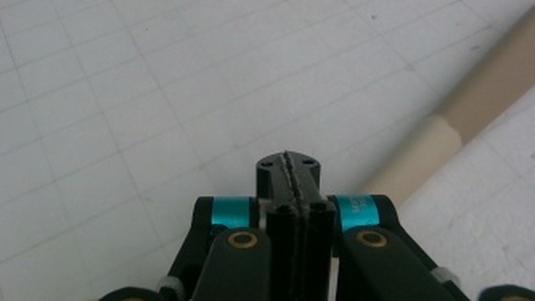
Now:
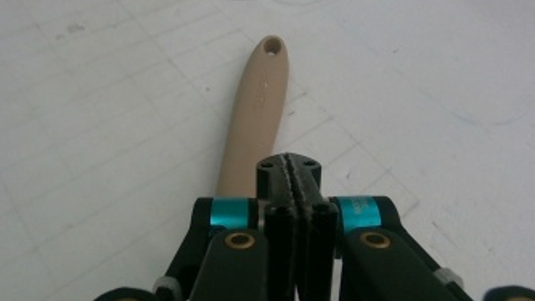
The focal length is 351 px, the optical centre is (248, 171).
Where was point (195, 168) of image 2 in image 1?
[367, 99]
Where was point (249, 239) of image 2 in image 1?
on the gripper
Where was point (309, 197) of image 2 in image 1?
on the gripper
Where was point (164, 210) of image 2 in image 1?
[336, 140]
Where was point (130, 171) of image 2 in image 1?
[296, 97]
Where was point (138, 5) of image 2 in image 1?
out of view
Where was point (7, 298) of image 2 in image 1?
[177, 212]
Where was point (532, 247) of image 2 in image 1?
out of view
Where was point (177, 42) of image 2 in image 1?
out of view
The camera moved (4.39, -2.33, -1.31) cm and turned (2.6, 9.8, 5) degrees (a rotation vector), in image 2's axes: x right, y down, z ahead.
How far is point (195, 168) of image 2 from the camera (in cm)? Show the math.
In image 1: (367, 99)
Lens distortion: small
Without the rotation = (367, 99) rotated by (-2.6, -9.8, -5) degrees = (297, 111)
Shift in x = 297 - 195 = 102 px
Pixels from centre = 297 - 248 = 49 px
Depth = (focal length * move right - pixels from centre * move ahead) / shift = (351 * 4.39 - 49 * (-1.31)) / 102 = (1540.89 - (-64.19)) / 102 = 1605.08 / 102 = 15.7 cm
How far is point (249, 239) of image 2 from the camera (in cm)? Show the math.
In image 1: it moves with the camera, so can't triangulate
Estimated depth ~ 6.6 cm
